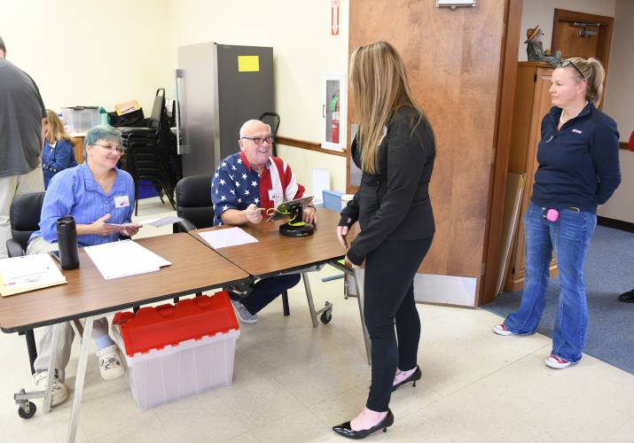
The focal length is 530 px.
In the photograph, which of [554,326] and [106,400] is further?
[554,326]

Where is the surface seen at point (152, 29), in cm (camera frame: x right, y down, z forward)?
(-215, -250, 692)

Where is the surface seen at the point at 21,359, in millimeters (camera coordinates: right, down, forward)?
(-1523, 711, 2744)

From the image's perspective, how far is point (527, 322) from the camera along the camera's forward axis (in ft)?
9.86

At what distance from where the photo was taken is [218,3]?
229 inches

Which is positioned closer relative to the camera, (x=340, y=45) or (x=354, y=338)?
(x=354, y=338)

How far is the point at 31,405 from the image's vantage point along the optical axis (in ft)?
7.38

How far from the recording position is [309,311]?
3.33 metres

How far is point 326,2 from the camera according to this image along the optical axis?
4.30 metres

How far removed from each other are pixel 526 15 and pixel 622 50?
1.51 meters

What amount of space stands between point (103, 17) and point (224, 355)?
18.5ft

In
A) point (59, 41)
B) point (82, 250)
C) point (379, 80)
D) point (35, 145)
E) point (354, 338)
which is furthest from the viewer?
point (59, 41)

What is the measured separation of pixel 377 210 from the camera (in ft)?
6.42

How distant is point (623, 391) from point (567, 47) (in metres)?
3.28

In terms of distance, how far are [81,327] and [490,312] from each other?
237cm

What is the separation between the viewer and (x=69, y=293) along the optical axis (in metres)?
1.86

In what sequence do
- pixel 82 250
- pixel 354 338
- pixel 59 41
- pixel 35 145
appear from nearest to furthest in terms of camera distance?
1. pixel 82 250
2. pixel 354 338
3. pixel 35 145
4. pixel 59 41

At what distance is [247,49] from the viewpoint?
193 inches

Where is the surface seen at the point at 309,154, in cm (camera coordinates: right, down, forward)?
(-6, -61, 485)

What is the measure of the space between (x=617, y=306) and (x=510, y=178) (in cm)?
108

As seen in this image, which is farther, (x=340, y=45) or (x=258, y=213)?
(x=340, y=45)

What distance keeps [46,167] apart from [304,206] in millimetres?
2837

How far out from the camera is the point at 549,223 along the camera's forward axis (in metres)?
2.70
